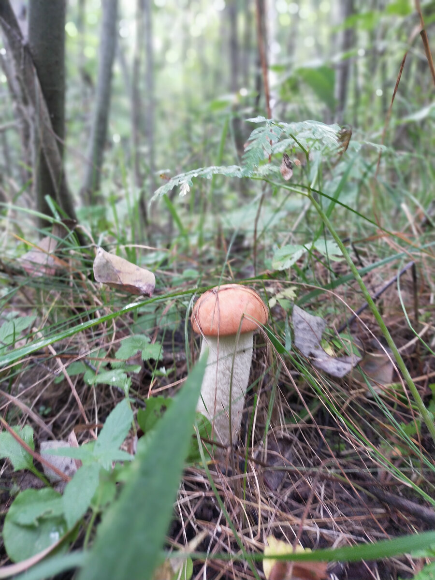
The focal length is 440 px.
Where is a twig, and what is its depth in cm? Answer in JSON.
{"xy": [376, 296], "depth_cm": 43.7}
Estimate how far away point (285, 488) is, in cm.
33.5
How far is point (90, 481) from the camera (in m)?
0.257
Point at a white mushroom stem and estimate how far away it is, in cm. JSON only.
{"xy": [225, 383], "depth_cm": 37.0}
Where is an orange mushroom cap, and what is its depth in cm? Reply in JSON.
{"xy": [228, 311], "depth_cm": 33.6}
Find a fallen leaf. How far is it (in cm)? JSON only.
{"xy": [313, 347], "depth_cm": 37.7}
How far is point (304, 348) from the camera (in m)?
0.375
